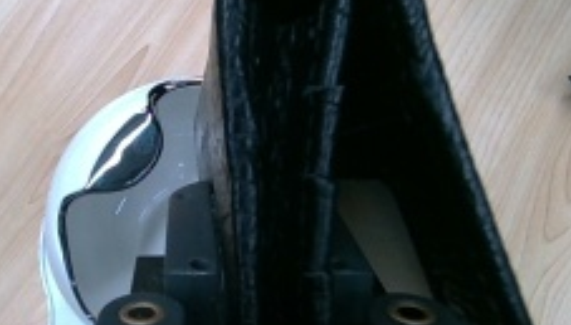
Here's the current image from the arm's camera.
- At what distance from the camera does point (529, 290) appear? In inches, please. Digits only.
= 12.9
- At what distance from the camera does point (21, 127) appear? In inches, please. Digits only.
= 13.4
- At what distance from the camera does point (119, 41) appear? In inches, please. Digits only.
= 14.5
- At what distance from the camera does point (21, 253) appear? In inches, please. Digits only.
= 12.3
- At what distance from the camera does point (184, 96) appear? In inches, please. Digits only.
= 9.5
